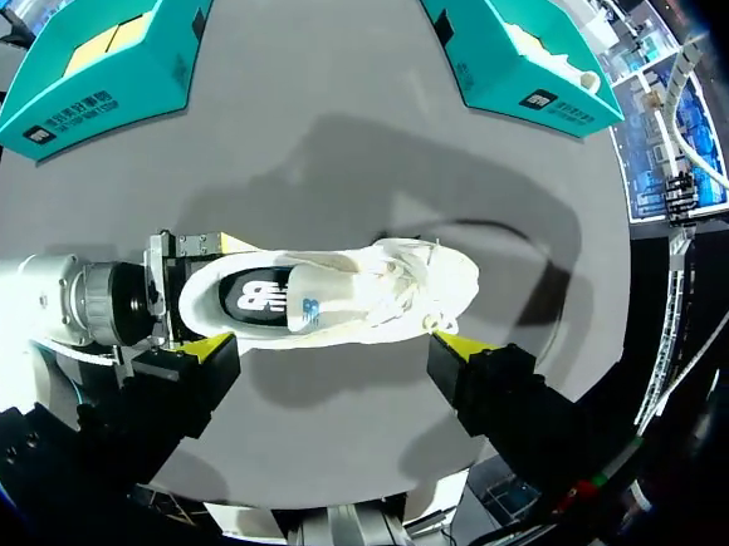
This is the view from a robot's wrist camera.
Q1. Need to know how long the pale tongue is before moving on. I need it in inches. Just the number.
A1. 2.8

Q2. how wide would u say the pale tongue is
I need it in inches. Just the number.
A2. 1.7

Q3. Quick check: how far is the dark insole at (254, 291) from the white sneaker at (396, 290) in inches? Just the number.
A3. 5.1

Q4. Which is closer to the camera if you compare the dark insole and the white sneaker at (396, 290)?
A4. white sneaker

